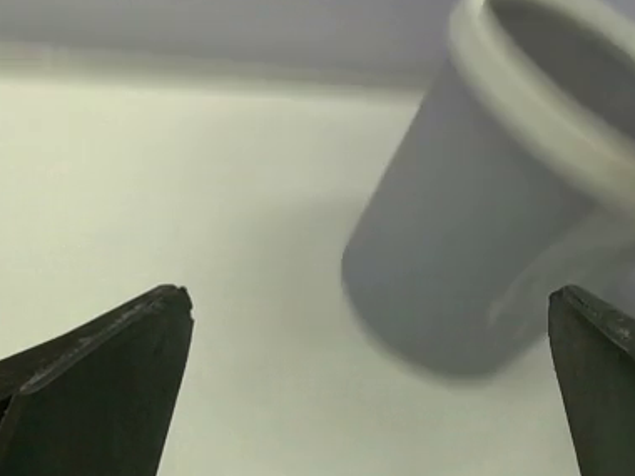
1. Say which is more distant from the camera: point (533, 413) or point (0, 373). Format: JSON
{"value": "point (533, 413)"}
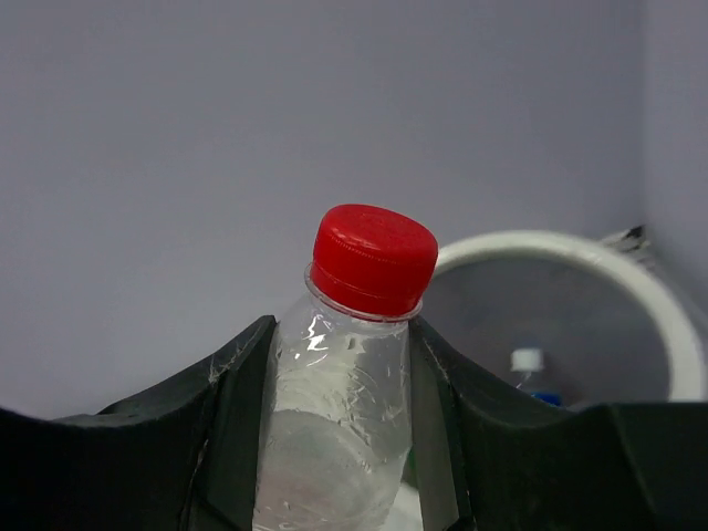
2. Say which is more distant from the camera: point (254, 445) or point (114, 236). Format: JSON
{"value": "point (114, 236)"}
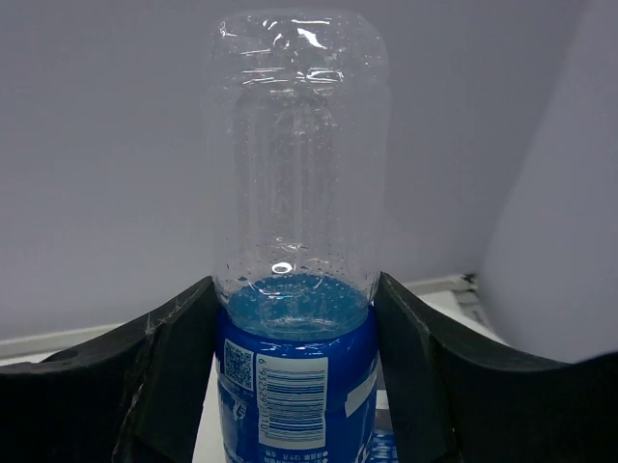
3. Say which is more distant from the camera: point (97, 291) or point (589, 80). Format: JSON
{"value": "point (97, 291)"}
